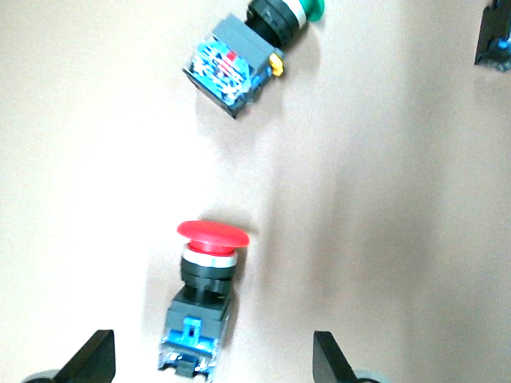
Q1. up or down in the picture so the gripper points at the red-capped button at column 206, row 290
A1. up

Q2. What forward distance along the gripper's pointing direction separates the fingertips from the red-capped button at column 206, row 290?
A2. about 0.6 cm

